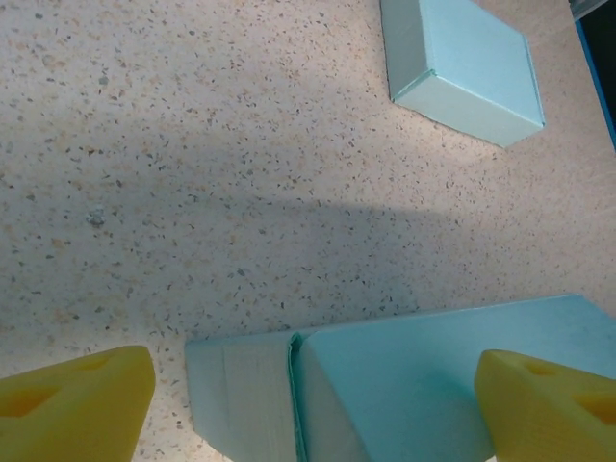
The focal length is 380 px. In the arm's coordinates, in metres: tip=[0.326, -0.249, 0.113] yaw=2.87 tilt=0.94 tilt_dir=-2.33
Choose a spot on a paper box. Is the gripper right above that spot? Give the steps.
Paper box: at (414, 386)
Where the gripper would land: (313, 368)
Error right in the picture: about 0.020 m
Error up in the picture: about -0.004 m
Picture right, in the arm's axes = (cos(yaw), sin(yaw)) = (cos(2.87), sin(2.87)) = (-0.963, 0.268)
Picture up, in the arm's axes = (-sin(yaw), cos(yaw)) = (-0.268, -0.963)
Move = error right * picture right + error up * picture up = 0.020 * (-0.963, 0.268) + (-0.004) * (-0.268, -0.963) = (-0.018, 0.009) m
Target = tip + move = (0.326, -0.249) + (-0.018, 0.009) = (0.308, -0.240) m
Distance to move = sqrt((-0.018)^2 + 0.009^2) = 0.02012 m
Lined up (within 0.02 m)? 0.02012 >= 0.02, so no
